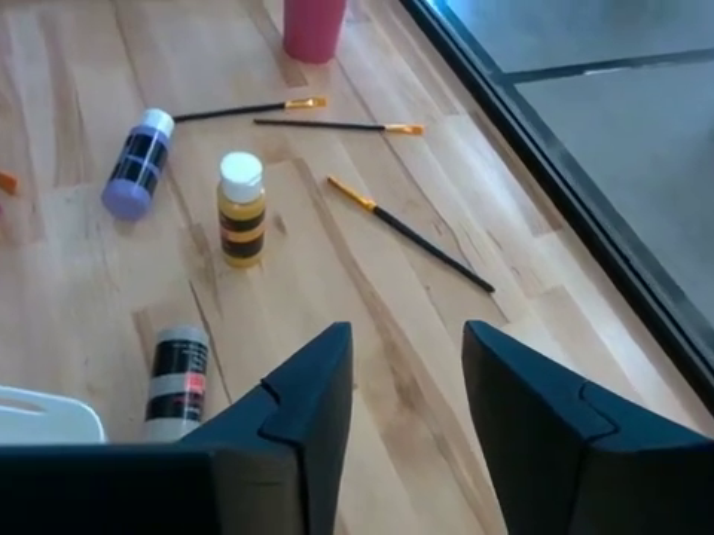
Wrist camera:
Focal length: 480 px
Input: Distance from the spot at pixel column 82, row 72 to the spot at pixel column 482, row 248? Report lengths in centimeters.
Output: Approximately 41.5 cm.
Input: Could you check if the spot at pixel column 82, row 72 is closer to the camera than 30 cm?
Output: No.
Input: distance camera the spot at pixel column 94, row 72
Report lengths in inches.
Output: Roughly 18.5 in from the viewpoint.
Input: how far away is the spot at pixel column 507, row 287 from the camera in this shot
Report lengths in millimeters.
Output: It's about 425 mm away.
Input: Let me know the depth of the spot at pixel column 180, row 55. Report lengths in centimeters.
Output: 50.4 cm from the camera.
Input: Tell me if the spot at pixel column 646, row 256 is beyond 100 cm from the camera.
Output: Yes.
